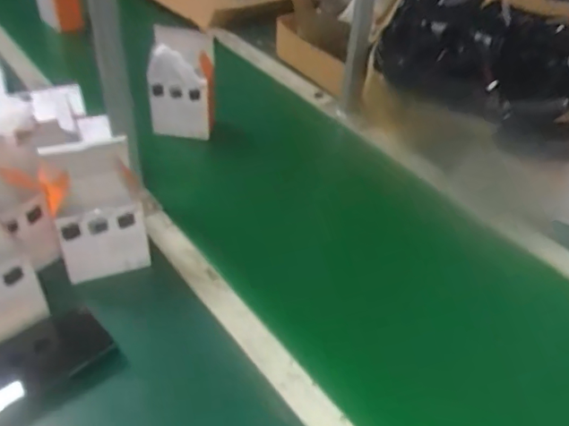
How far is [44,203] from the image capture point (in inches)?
22.45

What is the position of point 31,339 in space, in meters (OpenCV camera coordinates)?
(-0.289, 0.145, 0.595)

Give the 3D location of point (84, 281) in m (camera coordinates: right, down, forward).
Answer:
(-0.239, 0.082, 0.622)

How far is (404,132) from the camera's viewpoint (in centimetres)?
83.6

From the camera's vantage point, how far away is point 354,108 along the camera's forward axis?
38.01 inches

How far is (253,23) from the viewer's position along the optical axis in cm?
122.6

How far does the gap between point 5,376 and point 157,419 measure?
22.2cm

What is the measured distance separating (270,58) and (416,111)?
355 mm

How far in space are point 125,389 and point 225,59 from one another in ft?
2.476

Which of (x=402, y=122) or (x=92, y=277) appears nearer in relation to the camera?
(x=92, y=277)

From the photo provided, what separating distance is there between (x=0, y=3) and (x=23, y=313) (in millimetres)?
924

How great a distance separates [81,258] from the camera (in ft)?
1.969

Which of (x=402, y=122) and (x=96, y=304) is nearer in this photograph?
(x=96, y=304)

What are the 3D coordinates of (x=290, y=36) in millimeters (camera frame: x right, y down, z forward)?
(12, -332, 977)

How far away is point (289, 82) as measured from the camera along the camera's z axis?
1042 millimetres

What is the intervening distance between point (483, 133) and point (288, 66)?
414 mm

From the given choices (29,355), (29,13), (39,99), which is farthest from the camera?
(29,13)

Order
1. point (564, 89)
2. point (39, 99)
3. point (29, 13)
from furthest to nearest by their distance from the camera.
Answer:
point (29, 13)
point (564, 89)
point (39, 99)

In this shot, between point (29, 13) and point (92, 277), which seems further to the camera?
point (29, 13)

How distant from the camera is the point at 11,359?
0.605m

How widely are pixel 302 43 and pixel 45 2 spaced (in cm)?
56.0

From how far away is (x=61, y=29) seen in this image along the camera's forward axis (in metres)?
1.117

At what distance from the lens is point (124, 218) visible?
0.580 meters
